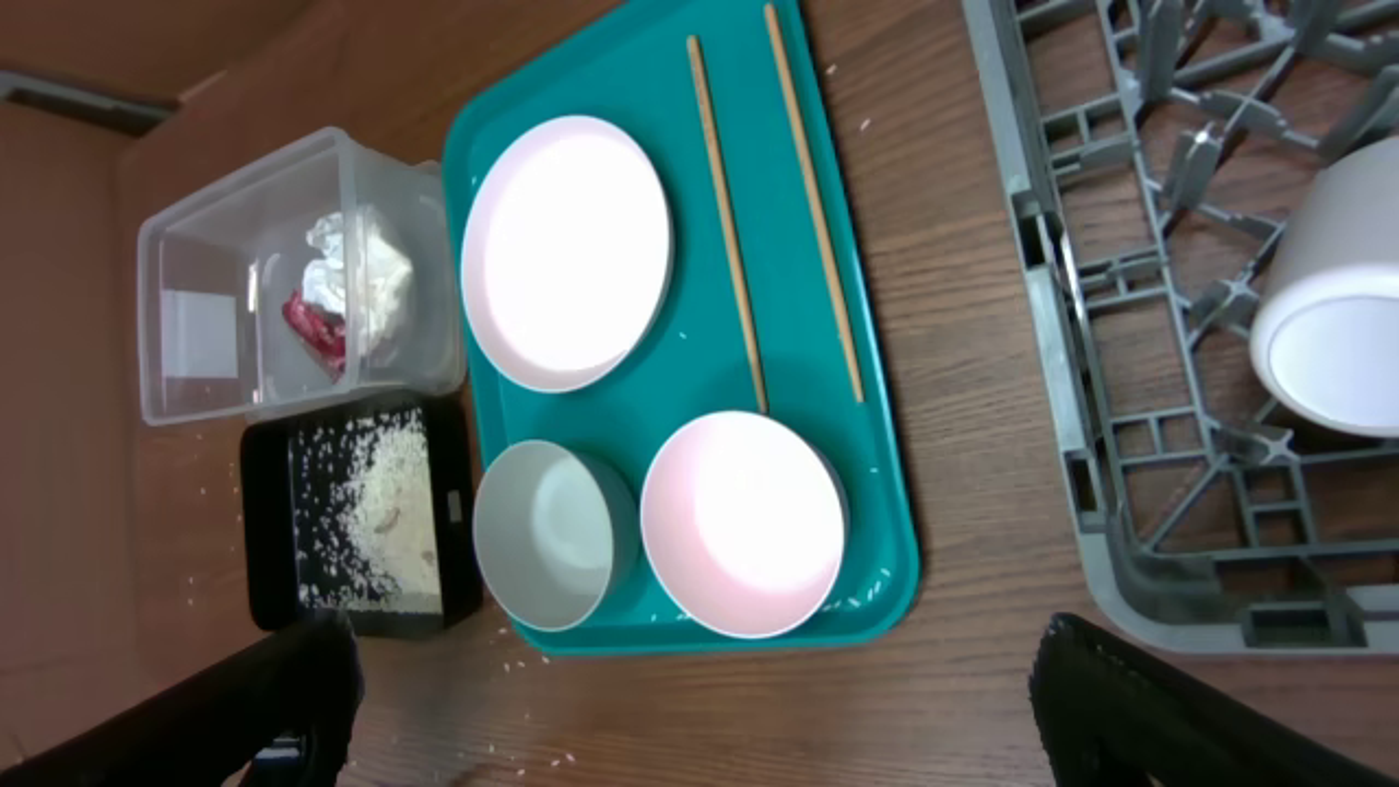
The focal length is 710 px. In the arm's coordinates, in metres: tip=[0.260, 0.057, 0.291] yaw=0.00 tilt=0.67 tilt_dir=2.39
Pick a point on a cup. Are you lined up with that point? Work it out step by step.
Cup: at (1338, 307)
Going straight down, the gripper lands at: (995, 467)
Error right in the picture ≈ 0.106 m
Error up in the picture ≈ 0.062 m
Picture right, in the arm's axes = (cos(yaw), sin(yaw)) = (cos(0.00), sin(0.00)) = (1.000, 0.000)
Picture up, in the arm's axes = (-sin(yaw), cos(yaw)) = (0.000, 1.000)
Move = error right × picture right + error up × picture up = 0.106 × (1.000, 0.000) + 0.062 × (0.000, 1.000) = (0.106, 0.062) m
Target = tip + move = (0.260, 0.057) + (0.106, 0.062) = (0.366, 0.119) m
Length of the move = √(0.106² + 0.062²) = 0.123 m
Lined up (within 0.02 m)? 0.123 ≥ 0.02, so no
